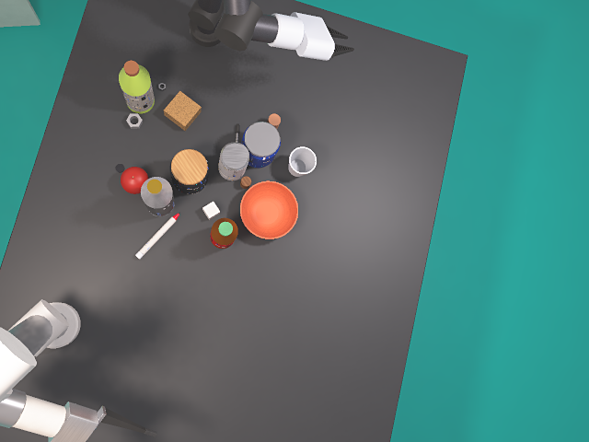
Find the distance between the bottle @ [136, 87] and the camera. Roughly is fine. Tell me briefly.
129 centimetres, roughly.
How far from the camera would you say point [308, 88] is? Roughly is fine. Tell me briefly.
Estimated at 152 centimetres.
I want to know how far the jar @ [261, 144] is from the camera. Roughly is fine. Tell me briefly.
Roughly 136 centimetres from the viewpoint.
At what distance from the camera does the box @ [182, 110] appear? Roughly is fine. Answer in a sentence.
The camera is 142 centimetres from the box @ [182, 110].
Does the bowl @ [269, 210] lie beyond 98 centimetres of the camera? Write 1 for yes and 0 for no.
1
please estimate depth for point [315, 282]
Roughly is fine. Answer in a sentence.
It's 145 centimetres away.
what's the real distance the box @ [182, 110] to the jar @ [261, 144]
Roughly is fine. Tell me briefly.
Best guess: 22 centimetres.
Estimate the real-world distance between the bowl @ [269, 210] and the bottle @ [136, 87]. Roughly is fine. Tell me briefly.
42 centimetres
